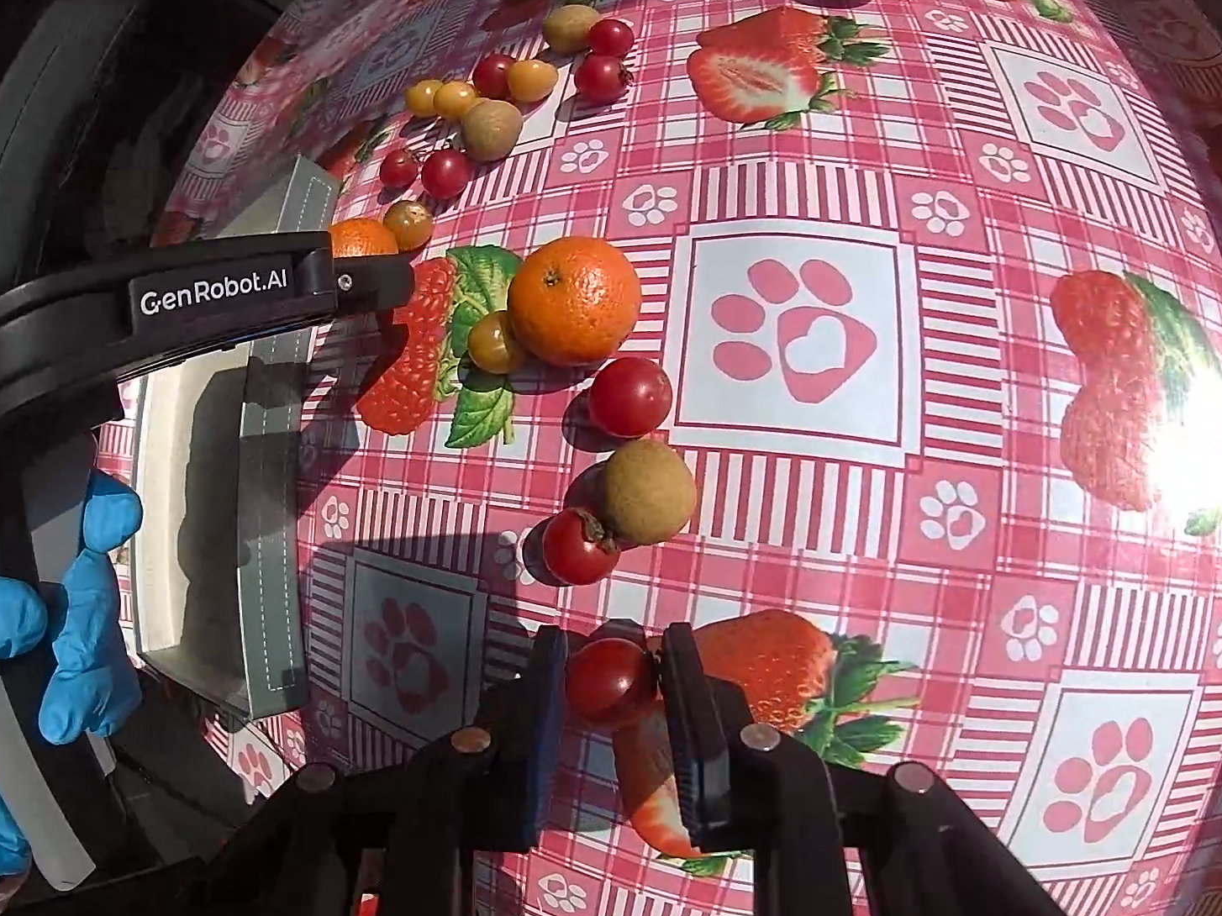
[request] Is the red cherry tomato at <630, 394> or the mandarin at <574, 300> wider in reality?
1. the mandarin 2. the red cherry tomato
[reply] 1
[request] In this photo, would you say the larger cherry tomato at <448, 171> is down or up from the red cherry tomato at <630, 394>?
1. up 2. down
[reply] 1
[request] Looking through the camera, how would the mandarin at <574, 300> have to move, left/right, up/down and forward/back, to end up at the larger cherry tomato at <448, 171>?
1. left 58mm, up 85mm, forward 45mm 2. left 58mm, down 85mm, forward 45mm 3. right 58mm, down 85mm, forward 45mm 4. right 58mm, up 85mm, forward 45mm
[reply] 1
